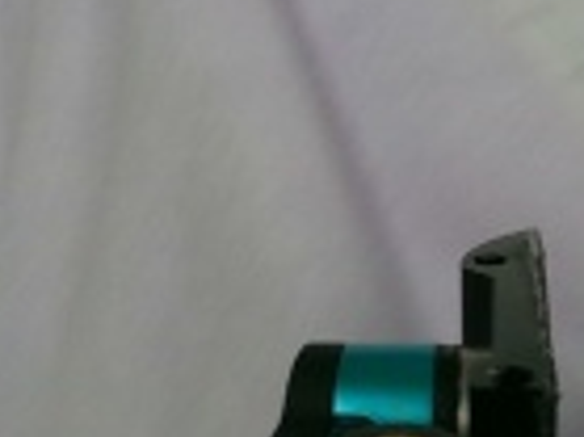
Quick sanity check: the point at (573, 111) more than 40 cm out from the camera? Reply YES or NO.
NO
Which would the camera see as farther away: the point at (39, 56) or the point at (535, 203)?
The point at (39, 56)
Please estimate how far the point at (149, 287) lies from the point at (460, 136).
6.5 cm
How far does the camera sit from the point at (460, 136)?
17.9 cm
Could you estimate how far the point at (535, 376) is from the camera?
7.7 cm
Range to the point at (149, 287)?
17.4 cm
